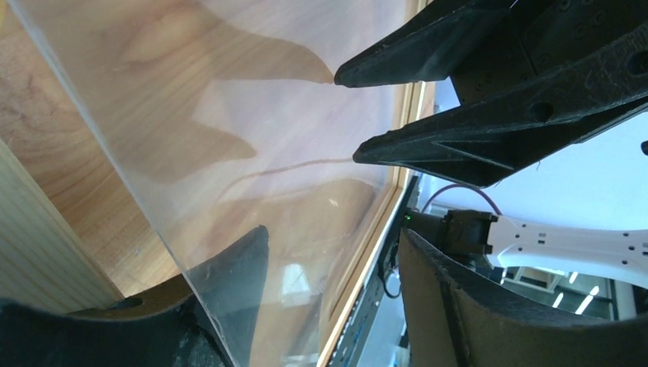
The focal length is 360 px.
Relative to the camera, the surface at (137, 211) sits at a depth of 13.3 centimetres.
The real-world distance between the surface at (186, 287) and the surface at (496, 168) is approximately 16.3 centimetres.
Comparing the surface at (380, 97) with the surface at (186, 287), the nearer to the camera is the surface at (186, 287).
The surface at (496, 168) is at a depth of 18.5 centimetres.
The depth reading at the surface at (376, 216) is 41.0 centimetres.
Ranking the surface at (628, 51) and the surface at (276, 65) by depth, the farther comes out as the surface at (276, 65).
